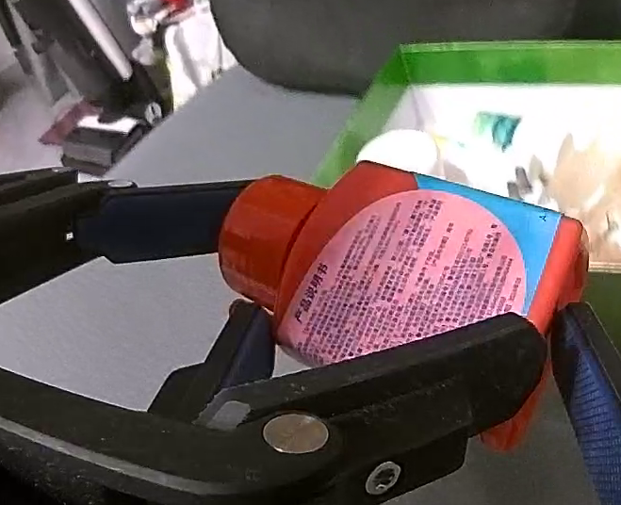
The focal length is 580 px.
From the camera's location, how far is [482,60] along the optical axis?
0.375m

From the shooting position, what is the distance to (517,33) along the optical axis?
0.364 m

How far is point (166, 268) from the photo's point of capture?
1.348 ft

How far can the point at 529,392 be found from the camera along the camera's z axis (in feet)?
0.317

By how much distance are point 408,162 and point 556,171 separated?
108 mm

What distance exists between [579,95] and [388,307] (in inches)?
12.52

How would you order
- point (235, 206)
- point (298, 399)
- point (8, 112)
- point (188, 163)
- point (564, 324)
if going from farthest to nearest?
point (8, 112), point (188, 163), point (235, 206), point (564, 324), point (298, 399)

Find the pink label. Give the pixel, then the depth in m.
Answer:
(409,273), 0.111 m

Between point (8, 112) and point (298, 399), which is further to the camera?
point (8, 112)

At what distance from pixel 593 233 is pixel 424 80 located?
0.186m

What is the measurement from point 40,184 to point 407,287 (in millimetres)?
82

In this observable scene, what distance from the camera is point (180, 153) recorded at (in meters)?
0.522

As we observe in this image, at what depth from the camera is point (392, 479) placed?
73 millimetres

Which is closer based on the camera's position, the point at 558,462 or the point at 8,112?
the point at 558,462

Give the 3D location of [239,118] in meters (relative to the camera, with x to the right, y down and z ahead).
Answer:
(-0.068, -0.123, 0.532)

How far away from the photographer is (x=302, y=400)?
0.072m

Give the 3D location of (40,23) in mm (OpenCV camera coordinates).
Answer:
(-658, -500, 1188)

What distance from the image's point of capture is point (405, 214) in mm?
117
